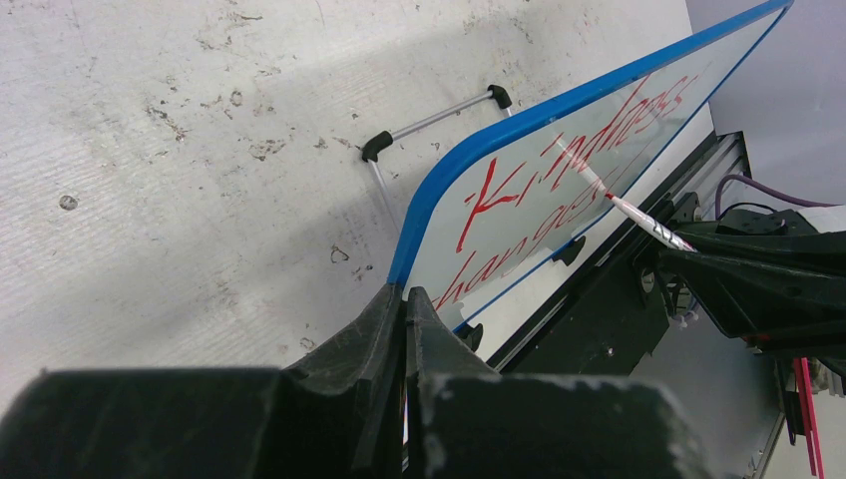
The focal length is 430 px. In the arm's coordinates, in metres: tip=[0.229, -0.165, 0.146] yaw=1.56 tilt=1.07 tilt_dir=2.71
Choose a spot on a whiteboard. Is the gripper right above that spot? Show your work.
Whiteboard: at (506, 204)
Where the gripper would land: (275, 279)
Offset right in the picture: about 0.040 m
Offset up in the picture: about 0.033 m
Picture right, in the arm's axes = (cos(yaw), sin(yaw)) = (cos(1.56), sin(1.56)) = (0.011, 1.000)
Picture up, in the arm's axes = (-sin(yaw), cos(yaw)) = (-1.000, 0.011)
Move = offset right * picture right + offset up * picture up = 0.040 * (0.011, 1.000) + 0.033 * (-1.000, 0.011) = (-0.033, 0.040) m
Target = tip + move = (0.229, -0.165) + (-0.033, 0.040) = (0.196, -0.125) m
Distance to move = sqrt((-0.033)^2 + 0.040^2) = 0.052 m
Lined up (within 0.02 m)? 0.052 >= 0.02, so no
